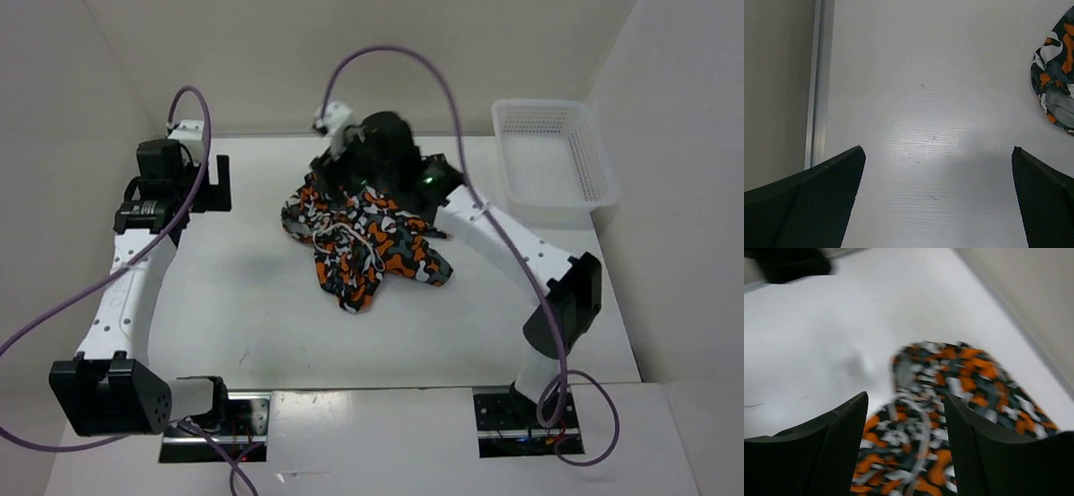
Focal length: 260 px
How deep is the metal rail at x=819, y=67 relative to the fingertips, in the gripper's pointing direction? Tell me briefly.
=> 10.2 inches in the pointing direction.
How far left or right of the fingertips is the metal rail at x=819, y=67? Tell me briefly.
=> It's 8.3 inches left.
